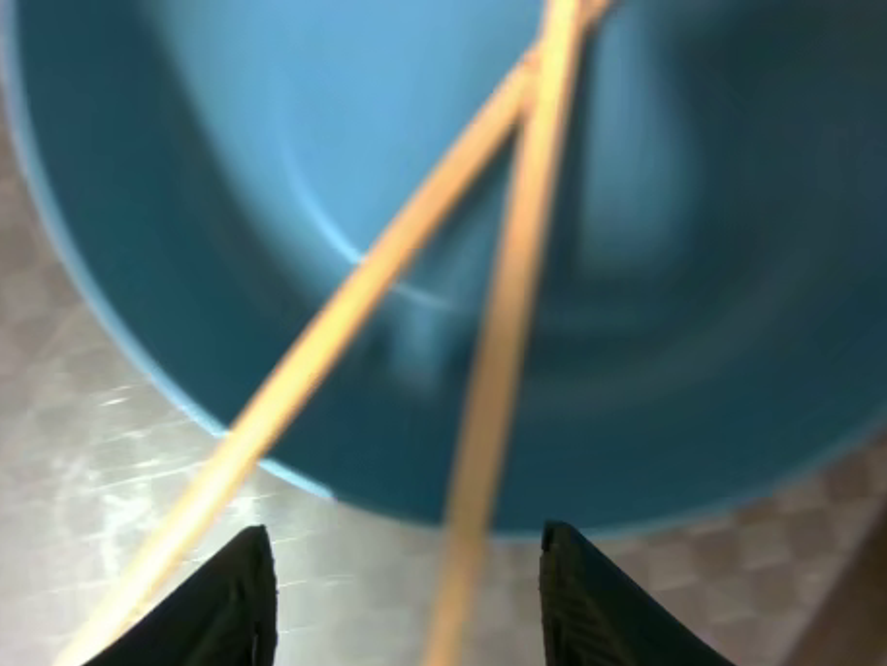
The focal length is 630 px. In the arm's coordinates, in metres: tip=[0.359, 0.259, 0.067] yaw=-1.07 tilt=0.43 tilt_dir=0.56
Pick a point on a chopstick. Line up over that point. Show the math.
Chopstick: pixel (280, 400)
Where the gripper would land: (396, 532)
Gap right in the image ≈ -0.023 m
Gap up in the image ≈ 0.024 m
Image right, in the arm's axes = (cos(yaw), sin(yaw)) = (cos(-1.07), sin(-1.07)) = (0.480, -0.877)
Image up, in the arm's axes = (-sin(yaw), cos(yaw)) = (0.877, 0.480)
Move = gap right * image right + gap up * image up = -0.023 * (0.480, -0.877) + 0.024 * (0.877, 0.480) = (0.010, 0.032) m
New position = tip + move = (0.359, 0.259) + (0.010, 0.032) = (0.369, 0.291) m
Distance to move = sqrt(0.010^2 + 0.032^2) = 0.034 m
Lined up already (within 0.02 m)? 0.034 >= 0.02, so no
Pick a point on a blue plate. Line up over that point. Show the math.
Blue plate: pixel (785, 261)
Where the gripper would land: (396, 532)
Gap right in the image ≈ 0.089 m
Gap up in the image ≈ 0.055 m
Image right, in the arm's axes = (cos(yaw), sin(yaw)) = (cos(-1.07), sin(-1.07)) = (0.480, -0.877)
Image up, in the arm's axes = (-sin(yaw), cos(yaw)) = (0.877, 0.480)
Move = gap right * image right + gap up * image up = 0.089 * (0.480, -0.877) + 0.055 * (0.877, 0.480) = (0.091, -0.052) m
New position = tip + move = (0.359, 0.259) + (0.091, -0.052) = (0.450, 0.207) m
Distance to move = sqrt(0.091^2 + (-0.052)^2) = 0.105 m
Lined up already (within 0.02 m)? 0.105 >= 0.02, so no
